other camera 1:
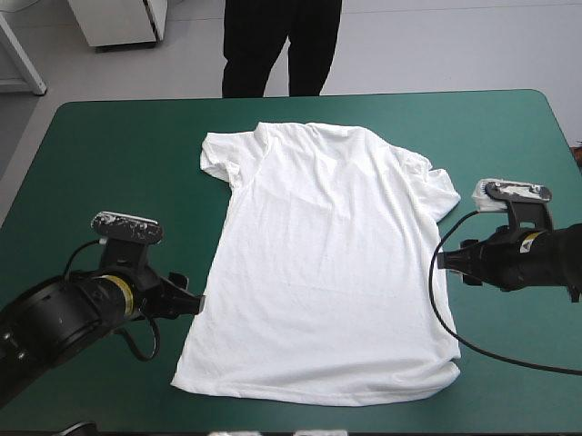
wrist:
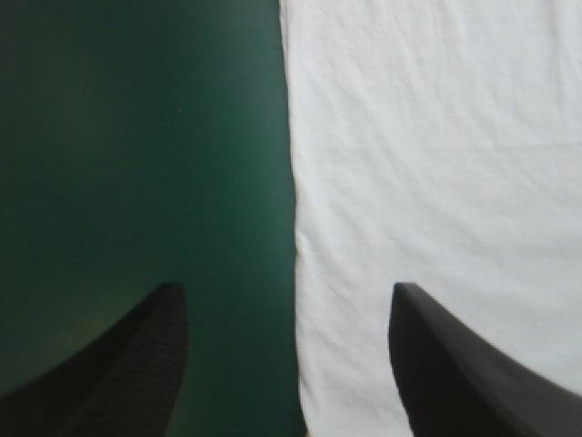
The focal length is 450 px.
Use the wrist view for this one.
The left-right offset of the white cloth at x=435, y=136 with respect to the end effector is 103 millimeters right.
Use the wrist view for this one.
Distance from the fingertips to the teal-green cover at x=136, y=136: 245 millimeters.
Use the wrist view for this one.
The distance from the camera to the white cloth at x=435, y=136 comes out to 313 millimeters.
